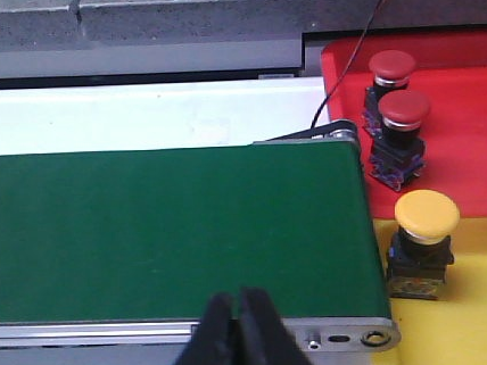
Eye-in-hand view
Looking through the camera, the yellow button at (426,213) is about 13.4 in away.
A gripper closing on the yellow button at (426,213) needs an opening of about 1.4 in.
